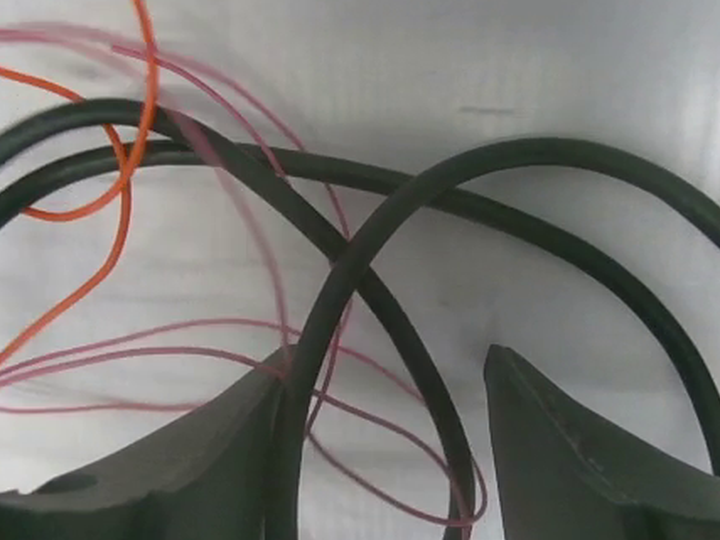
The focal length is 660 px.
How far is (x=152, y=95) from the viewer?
15.4cm

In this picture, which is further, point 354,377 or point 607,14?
point 354,377

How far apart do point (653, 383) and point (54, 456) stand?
6.71 inches

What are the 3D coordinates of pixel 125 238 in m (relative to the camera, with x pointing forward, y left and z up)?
(0.171, 0.060, 0.008)

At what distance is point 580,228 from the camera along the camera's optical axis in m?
0.136

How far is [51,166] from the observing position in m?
0.165

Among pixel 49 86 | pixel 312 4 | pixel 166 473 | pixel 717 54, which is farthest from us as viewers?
pixel 49 86

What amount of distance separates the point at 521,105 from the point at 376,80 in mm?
31

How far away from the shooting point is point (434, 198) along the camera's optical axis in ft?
0.453

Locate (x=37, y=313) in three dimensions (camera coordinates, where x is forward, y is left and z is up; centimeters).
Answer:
(18.7, 9.0, -1.2)

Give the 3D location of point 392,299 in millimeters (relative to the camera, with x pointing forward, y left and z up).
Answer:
(143, -7, -6)

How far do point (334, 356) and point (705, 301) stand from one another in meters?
0.084

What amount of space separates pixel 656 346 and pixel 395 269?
0.196ft

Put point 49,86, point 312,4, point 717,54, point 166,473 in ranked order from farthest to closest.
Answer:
point 49,86 > point 312,4 > point 717,54 > point 166,473

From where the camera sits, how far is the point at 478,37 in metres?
0.133

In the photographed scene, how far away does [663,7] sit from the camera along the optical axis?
12.1 cm

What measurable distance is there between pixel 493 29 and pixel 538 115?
0.019 meters

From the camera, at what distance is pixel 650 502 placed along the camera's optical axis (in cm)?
6.3

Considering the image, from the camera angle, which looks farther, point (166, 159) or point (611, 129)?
point (166, 159)

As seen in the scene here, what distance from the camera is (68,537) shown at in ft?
0.153

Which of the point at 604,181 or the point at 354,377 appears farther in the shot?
the point at 354,377

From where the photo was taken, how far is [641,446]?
0.087 metres

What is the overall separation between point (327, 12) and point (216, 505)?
0.104 metres
